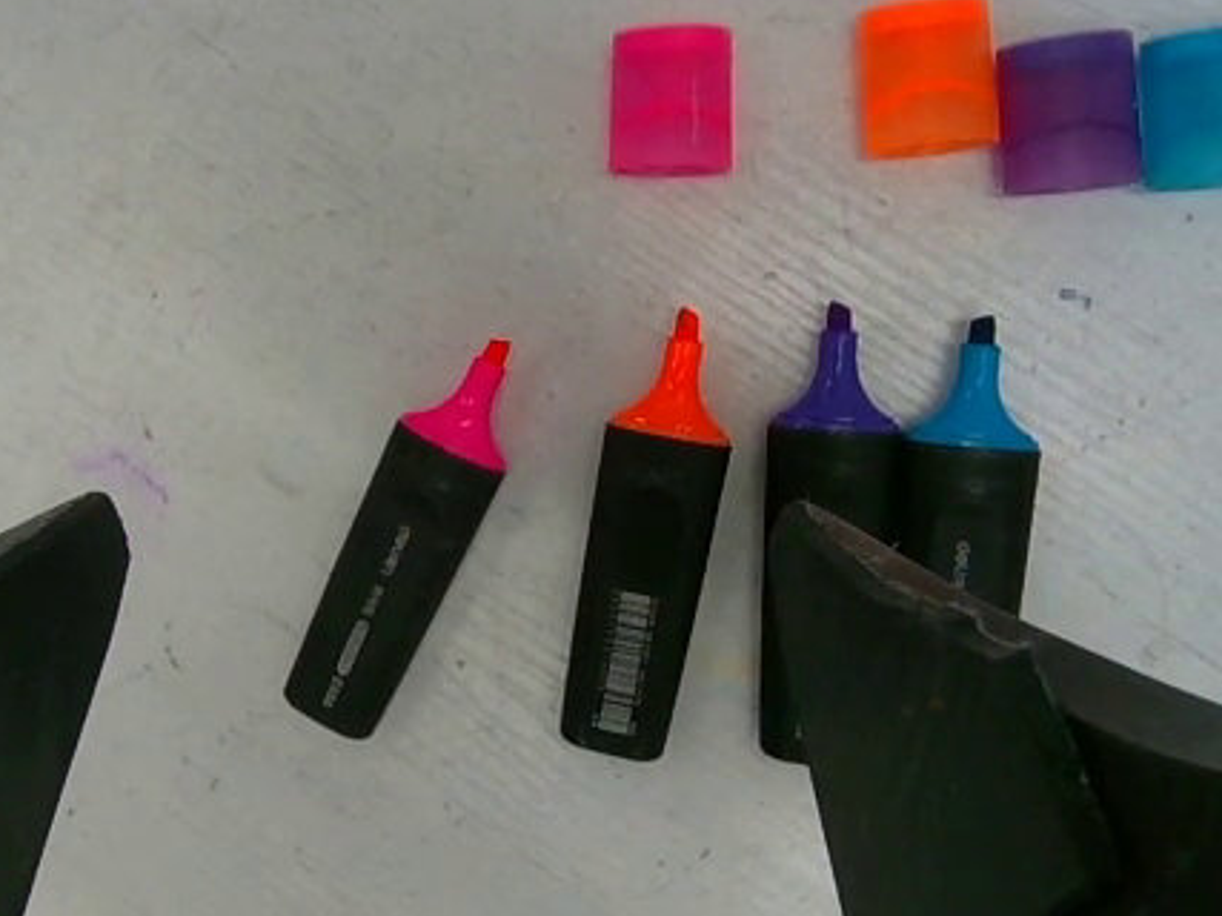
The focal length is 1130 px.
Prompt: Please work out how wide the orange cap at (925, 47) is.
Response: Around 26 millimeters across.

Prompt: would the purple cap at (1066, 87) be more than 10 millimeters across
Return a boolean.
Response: true

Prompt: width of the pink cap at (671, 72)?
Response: It measures about 25 millimeters.

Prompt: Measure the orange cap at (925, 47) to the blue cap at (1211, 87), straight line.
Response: I'd say 55 millimeters.

